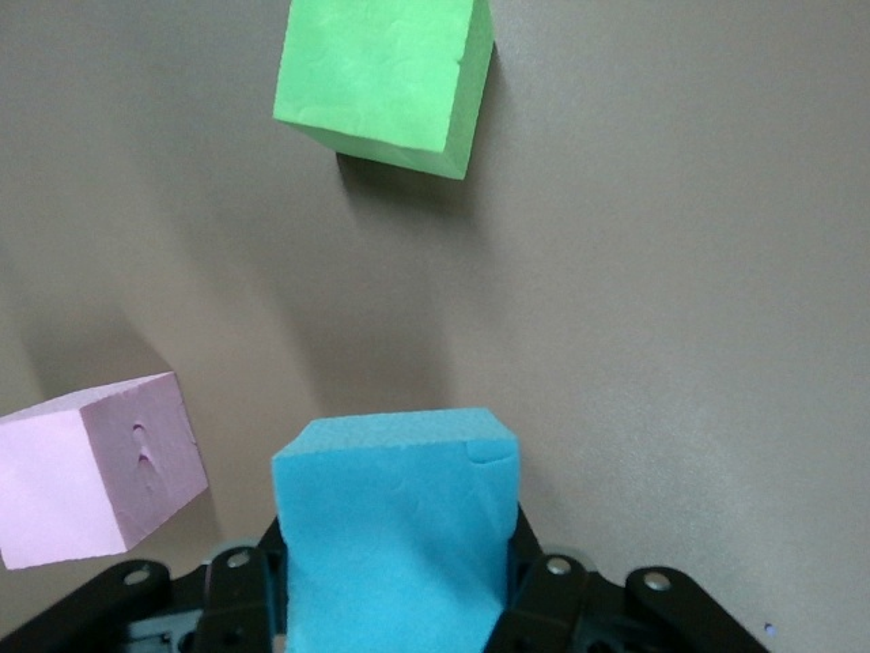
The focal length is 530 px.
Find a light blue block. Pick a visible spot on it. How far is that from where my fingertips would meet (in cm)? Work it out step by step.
Where the fingertips would meet: at (406, 531), depth ≈ 16.4 cm
Light blue block: at (397, 502), depth ≈ 12.3 cm
Forward = object depth - fingertip depth = 12.3 - 16.4 = -4.1 cm
Right of the fingertips ≈ 0.1 cm
Down from the fingertips ≈ -2.2 cm
Distance = sqrt(forward^2 + right^2 + down^2) = sqrt((-4.1)^2 + 0.1^2 + (-2.2)^2) = 4.7 cm
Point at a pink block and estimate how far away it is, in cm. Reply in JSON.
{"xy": [101, 463], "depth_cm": 21.0}
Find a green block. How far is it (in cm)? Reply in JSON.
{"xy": [382, 78], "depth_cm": 16.9}
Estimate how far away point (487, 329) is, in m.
0.237
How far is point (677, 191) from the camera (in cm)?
21.8
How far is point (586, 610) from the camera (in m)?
0.105
